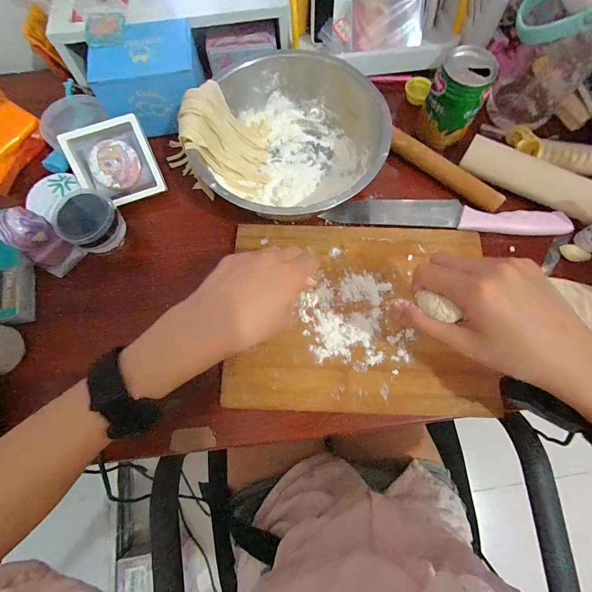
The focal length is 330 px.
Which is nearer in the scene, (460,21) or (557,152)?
(557,152)

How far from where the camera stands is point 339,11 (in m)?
0.43

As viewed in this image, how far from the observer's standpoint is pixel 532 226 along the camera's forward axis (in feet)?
1.25

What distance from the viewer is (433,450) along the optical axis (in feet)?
1.84

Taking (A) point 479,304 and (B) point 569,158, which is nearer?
(A) point 479,304

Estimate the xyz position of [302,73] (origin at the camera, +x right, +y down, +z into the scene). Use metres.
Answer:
(0.008, -0.272, 0.401)

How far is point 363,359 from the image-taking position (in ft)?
1.11

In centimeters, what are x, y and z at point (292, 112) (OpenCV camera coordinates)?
(-0.5, -24.4, 43.5)

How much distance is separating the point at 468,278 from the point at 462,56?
0.987 feet

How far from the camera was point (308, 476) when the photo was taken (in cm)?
49.4

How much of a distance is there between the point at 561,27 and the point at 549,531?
0.57 metres

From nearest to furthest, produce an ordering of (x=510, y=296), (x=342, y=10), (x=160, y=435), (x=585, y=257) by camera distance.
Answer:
(x=510, y=296) < (x=160, y=435) < (x=585, y=257) < (x=342, y=10)

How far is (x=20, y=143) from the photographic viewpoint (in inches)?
15.92

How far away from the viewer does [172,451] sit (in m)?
0.32

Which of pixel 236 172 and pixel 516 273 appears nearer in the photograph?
pixel 516 273

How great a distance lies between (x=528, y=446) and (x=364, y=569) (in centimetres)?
31.8

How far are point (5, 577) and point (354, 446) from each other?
439 millimetres

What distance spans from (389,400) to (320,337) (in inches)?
3.66

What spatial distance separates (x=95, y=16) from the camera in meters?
0.38

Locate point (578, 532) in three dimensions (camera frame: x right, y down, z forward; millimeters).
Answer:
(347, 291, 403)

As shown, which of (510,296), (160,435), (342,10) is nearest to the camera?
(510,296)

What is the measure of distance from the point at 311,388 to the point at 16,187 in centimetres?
43.6

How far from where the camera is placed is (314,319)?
35.2 cm
